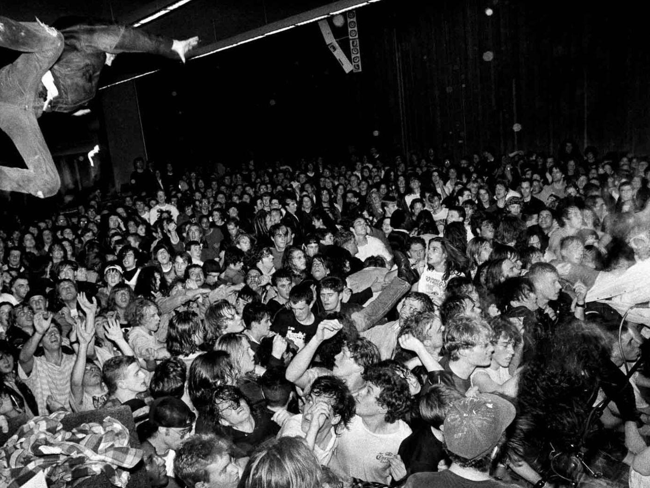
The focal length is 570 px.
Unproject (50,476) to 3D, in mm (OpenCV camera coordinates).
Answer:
(-798, 673, 1632)

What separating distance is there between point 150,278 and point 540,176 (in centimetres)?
560

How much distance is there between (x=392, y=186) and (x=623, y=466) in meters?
6.53

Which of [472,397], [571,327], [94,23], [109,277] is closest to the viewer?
[472,397]

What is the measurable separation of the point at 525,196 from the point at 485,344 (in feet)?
15.6

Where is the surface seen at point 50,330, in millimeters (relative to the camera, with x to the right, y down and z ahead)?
(-1787, 566, 3660)

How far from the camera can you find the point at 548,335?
343cm

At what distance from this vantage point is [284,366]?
340cm

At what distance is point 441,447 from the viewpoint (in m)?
2.49

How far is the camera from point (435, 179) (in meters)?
8.93

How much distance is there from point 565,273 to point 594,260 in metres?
0.24

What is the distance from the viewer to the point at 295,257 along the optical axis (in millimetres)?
4870

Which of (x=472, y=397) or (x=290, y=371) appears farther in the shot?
(x=290, y=371)

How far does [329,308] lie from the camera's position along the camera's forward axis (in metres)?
4.02

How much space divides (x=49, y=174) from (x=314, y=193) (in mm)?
6628

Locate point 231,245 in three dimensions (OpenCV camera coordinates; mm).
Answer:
(-1049, 12, 6340)

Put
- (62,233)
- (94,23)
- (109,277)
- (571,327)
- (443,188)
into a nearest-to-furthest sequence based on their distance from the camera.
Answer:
(94,23) < (571,327) < (109,277) < (62,233) < (443,188)

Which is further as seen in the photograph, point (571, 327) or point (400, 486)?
point (571, 327)

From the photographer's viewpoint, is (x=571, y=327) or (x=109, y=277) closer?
(x=571, y=327)

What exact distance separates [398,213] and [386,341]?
2876 mm

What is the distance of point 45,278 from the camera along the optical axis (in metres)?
5.56

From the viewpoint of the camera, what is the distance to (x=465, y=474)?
6.79 ft

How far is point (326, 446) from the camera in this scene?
2.68 metres
